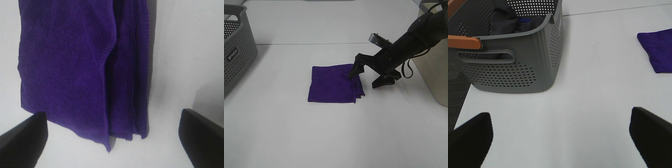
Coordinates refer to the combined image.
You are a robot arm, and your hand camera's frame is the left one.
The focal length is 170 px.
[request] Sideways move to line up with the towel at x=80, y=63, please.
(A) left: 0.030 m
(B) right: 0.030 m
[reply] (A)
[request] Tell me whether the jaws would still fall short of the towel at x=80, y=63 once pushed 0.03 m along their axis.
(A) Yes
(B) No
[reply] (A)
